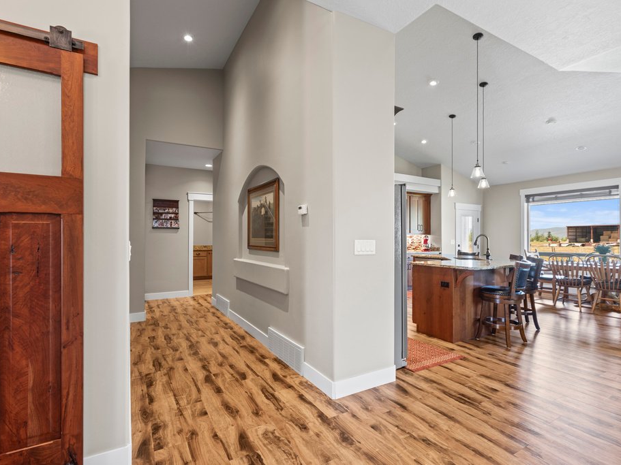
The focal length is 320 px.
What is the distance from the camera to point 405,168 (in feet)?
25.3

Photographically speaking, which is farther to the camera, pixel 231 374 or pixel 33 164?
pixel 231 374

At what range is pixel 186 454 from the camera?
5.93 feet

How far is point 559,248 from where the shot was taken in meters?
7.20

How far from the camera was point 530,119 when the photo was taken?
516cm

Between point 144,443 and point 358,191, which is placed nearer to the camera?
point 144,443

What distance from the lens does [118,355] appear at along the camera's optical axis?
1698 millimetres

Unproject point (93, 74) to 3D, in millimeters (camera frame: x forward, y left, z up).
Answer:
(1654, 1091, 798)

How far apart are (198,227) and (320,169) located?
8.19 metres

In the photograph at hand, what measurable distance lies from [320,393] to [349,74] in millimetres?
2475

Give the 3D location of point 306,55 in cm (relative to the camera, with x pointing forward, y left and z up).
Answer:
(280, 3, 153)

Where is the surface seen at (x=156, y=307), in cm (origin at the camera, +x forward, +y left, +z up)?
(570, 268, -131)

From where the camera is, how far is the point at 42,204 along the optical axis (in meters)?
1.51

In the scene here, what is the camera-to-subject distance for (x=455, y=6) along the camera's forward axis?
7.68ft

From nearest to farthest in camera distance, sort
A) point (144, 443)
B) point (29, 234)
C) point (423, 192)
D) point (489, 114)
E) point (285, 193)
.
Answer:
1. point (29, 234)
2. point (144, 443)
3. point (285, 193)
4. point (489, 114)
5. point (423, 192)

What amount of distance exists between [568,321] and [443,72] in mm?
3984

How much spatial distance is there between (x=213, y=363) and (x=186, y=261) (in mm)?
3912

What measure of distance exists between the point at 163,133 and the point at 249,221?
6.77 ft

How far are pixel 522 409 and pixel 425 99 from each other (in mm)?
4636

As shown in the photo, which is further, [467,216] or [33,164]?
[467,216]

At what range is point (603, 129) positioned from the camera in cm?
509

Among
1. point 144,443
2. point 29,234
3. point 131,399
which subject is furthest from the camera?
point 131,399

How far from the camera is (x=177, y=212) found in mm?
6561
